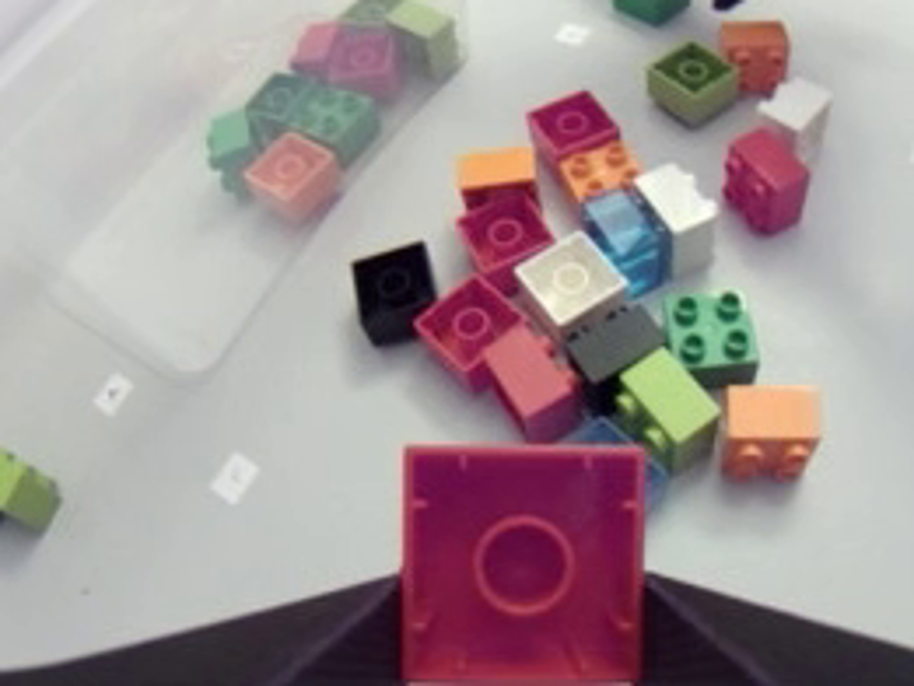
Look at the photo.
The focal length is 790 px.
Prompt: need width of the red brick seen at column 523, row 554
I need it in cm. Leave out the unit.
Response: 3.2

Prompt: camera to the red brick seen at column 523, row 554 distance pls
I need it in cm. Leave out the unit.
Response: 10.4

